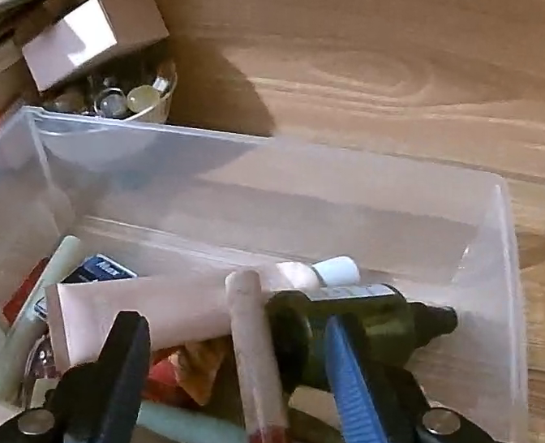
Which is nearer to us in this shot, the surface at (333, 95) or the surface at (283, 175)? Return JSON. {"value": "surface at (283, 175)"}
Which is nearer to us in this shot, the surface at (160, 155) or the surface at (211, 400)? Return JSON. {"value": "surface at (211, 400)"}
Which is nearer to us in this shot, the surface at (272, 106) or the surface at (51, 143)? Return JSON. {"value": "surface at (51, 143)"}
